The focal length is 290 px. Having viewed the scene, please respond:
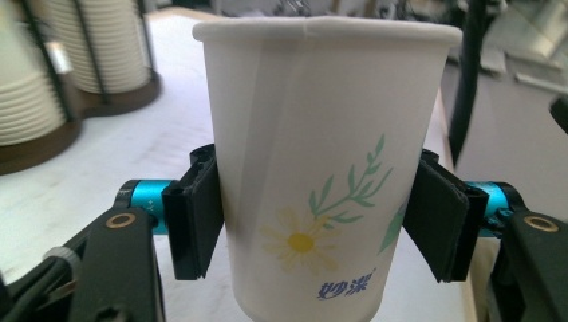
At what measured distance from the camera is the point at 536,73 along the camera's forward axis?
2555 millimetres

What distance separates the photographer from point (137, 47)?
295mm

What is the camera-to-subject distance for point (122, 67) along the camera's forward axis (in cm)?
29.0

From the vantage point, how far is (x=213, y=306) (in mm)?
165

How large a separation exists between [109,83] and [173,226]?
28.4cm

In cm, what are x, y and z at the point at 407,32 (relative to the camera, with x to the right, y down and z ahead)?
(2.3, -2.3, 5.3)

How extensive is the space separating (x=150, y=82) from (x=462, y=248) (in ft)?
1.12

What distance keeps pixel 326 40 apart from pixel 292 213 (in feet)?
0.12

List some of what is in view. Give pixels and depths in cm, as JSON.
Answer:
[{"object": "white paper cup", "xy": [322, 175], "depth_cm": 6.0}]

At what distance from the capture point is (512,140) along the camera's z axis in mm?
1612

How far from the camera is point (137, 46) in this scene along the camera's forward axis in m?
0.29

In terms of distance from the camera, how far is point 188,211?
0.07 metres

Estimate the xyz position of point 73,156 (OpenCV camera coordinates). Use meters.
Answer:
(-0.177, -0.004, 0.241)

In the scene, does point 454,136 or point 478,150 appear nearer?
point 454,136

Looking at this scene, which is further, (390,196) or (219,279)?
(219,279)

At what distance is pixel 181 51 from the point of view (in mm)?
432

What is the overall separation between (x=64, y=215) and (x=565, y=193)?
5.922 ft

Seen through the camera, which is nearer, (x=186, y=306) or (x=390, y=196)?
(x=390, y=196)
